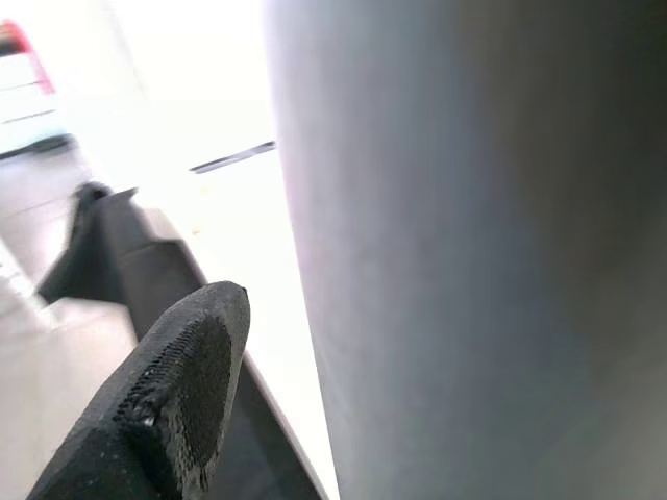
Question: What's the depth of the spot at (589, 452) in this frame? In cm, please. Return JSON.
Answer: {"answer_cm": 6.4}

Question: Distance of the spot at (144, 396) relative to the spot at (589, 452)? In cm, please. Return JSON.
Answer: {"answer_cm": 6.7}

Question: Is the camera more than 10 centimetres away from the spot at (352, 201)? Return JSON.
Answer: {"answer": false}

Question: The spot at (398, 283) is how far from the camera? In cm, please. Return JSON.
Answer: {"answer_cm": 6.0}

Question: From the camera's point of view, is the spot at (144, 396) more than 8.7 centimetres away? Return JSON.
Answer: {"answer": false}

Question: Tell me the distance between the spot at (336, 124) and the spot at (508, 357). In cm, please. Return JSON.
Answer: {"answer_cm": 4.0}

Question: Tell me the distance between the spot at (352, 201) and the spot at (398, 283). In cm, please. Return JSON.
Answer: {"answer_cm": 1.4}

